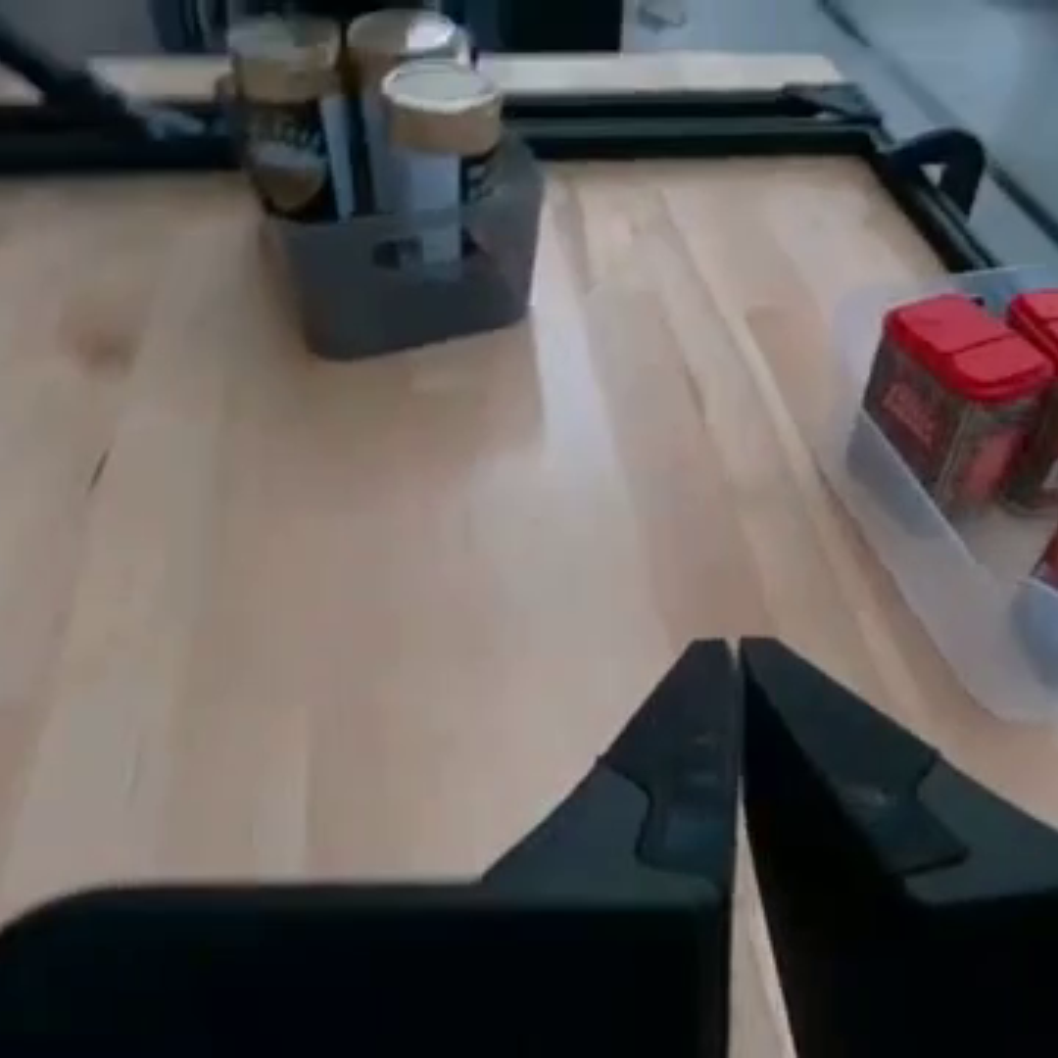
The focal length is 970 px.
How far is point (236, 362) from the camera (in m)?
0.499
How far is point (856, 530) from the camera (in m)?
0.443
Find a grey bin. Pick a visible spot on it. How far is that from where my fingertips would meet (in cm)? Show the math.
Where the fingertips would meet: at (731, 695), depth ≈ 10.9 cm
Grey bin: at (383, 304), depth ≈ 48.9 cm
Forward = object depth − fingertip depth = 48.9 − 10.9 = 38.0 cm
Right of the fingertips ≈ -13.9 cm
Down from the fingertips ≈ -13.4 cm
Straight-line distance = √(forward² + right² + down²) = √(38.0² + (-13.9)² + (-13.4)²) = 42.6 cm
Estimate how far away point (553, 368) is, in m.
0.512
